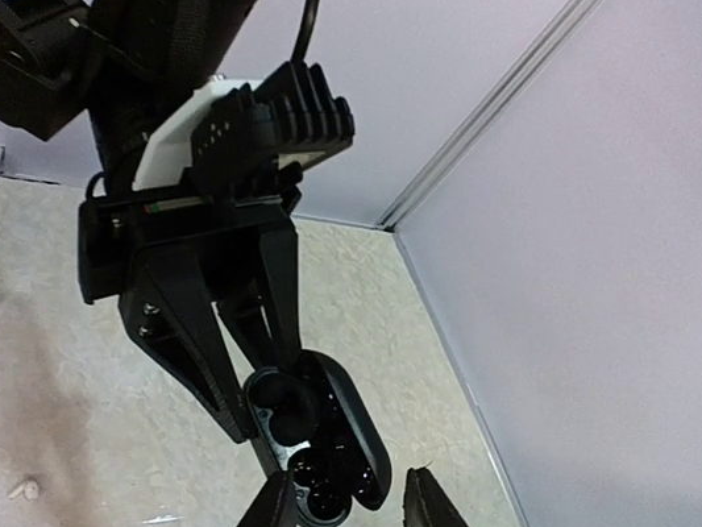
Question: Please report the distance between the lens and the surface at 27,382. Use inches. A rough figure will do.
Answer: approximately 14 in

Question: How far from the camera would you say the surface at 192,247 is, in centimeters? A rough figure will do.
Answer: approximately 17 cm

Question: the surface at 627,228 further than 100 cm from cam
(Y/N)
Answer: N

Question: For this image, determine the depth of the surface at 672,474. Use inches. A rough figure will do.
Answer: approximately 18 in

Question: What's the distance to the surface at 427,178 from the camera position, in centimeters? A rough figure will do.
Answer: approximately 85 cm

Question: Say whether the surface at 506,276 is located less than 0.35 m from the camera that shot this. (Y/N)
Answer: N

